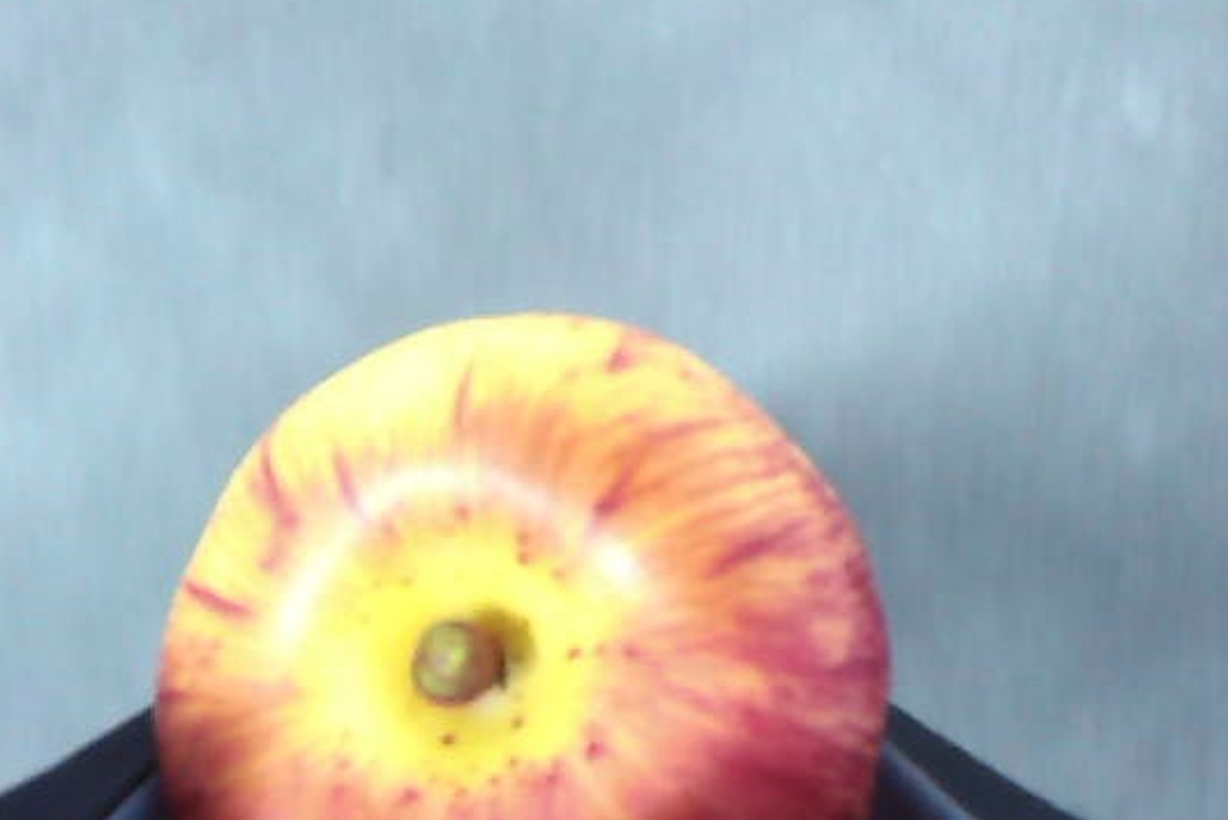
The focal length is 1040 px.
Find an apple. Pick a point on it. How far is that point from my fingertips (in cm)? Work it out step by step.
Where the fingertips would meet: at (546, 680), depth ≈ 13.4 cm
Apple: at (525, 657), depth ≈ 9.2 cm
Ahead = object depth − fingertip depth = 9.2 − 13.4 = -4.2 cm
Right of the fingertips ≈ -0.2 cm
Down from the fingertips ≈ -1.0 cm
Straight-line distance = √(ahead² + right² + down²) = √((-4.2)² + (-0.2)² + (-1.0)²) = 4.3 cm
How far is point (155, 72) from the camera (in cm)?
27.0
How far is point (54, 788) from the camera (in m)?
0.099
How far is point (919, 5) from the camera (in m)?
0.279
